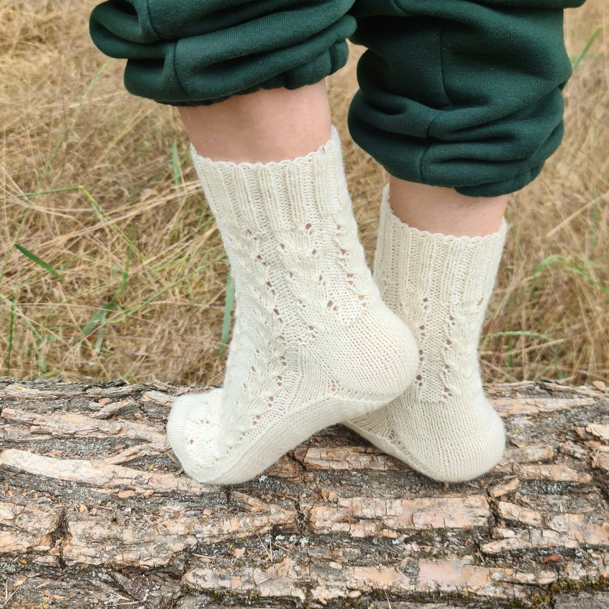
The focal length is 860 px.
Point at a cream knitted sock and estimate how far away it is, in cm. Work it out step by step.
Location: (288, 318)
Endpoints: (264, 469), (332, 128)
Apparent size = sqrt((332 - 264)^2 + (469 - 128)^2) = 348 px
Actual size: about 21.5 cm
Distance from the camera = focal length * actual size / apparent size = 860 * 21.5 / 348 = 53.1 cm
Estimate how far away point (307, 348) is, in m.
0.534
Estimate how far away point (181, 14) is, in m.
0.390
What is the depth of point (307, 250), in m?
0.498
